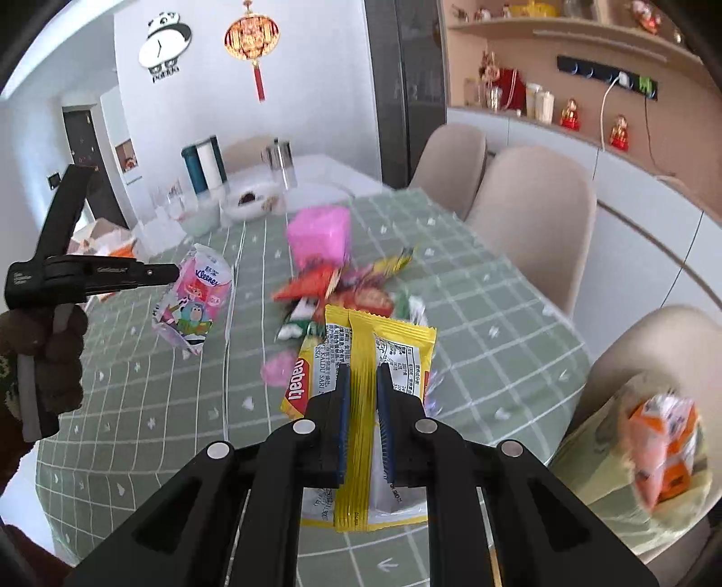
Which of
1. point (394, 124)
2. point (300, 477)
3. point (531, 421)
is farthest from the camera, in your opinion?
point (394, 124)

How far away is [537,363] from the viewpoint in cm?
26.9

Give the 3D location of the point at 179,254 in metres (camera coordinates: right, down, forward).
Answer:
(-0.432, -0.116, 0.553)

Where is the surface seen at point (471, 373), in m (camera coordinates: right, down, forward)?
(0.118, 0.075, 0.275)

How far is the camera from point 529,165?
0.678 m

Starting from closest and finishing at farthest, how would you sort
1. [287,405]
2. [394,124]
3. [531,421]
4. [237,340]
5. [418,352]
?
[287,405] < [418,352] < [531,421] < [237,340] < [394,124]

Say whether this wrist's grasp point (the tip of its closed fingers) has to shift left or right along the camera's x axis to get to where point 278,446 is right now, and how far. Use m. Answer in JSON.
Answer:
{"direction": "left", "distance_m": 0.024}

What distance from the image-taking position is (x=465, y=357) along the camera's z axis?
29.1 centimetres

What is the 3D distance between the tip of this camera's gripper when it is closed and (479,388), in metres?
0.186

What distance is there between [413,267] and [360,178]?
0.482m

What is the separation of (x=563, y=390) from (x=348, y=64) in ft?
7.311

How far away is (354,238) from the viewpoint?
0.497 m

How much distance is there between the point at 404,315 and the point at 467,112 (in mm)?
1251

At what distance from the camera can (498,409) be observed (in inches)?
9.42

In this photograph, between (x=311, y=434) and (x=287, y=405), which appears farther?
(x=287, y=405)

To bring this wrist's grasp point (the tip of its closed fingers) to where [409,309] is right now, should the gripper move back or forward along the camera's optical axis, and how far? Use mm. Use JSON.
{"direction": "forward", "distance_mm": 174}

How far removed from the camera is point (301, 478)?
6.3 cm

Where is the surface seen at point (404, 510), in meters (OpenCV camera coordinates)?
(0.016, 0.079, 0.084)

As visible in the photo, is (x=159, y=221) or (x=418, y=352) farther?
(x=159, y=221)

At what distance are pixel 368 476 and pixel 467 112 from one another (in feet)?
4.672

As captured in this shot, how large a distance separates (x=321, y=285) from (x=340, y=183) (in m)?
0.537

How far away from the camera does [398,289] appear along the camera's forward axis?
383 mm

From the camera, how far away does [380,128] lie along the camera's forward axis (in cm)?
182.4

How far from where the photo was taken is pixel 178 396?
10.99 inches

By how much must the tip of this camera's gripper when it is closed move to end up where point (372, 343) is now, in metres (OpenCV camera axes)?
(0.004, -0.017, 0.003)

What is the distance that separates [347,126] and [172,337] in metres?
2.090

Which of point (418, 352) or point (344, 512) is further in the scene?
point (418, 352)
